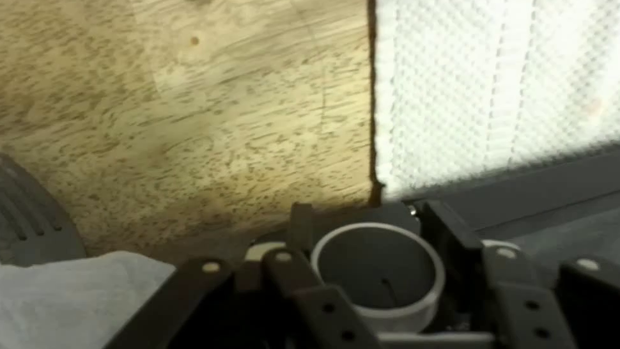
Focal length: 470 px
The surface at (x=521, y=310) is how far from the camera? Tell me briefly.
Somewhere near 97 mm.
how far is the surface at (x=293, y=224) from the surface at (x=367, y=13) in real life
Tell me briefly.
Estimated: 99 mm.
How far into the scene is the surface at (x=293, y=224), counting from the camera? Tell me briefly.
147 mm or so.
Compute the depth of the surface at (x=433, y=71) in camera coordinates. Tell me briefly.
Close to 212 mm.
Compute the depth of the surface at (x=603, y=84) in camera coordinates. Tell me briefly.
Roughly 243 mm.
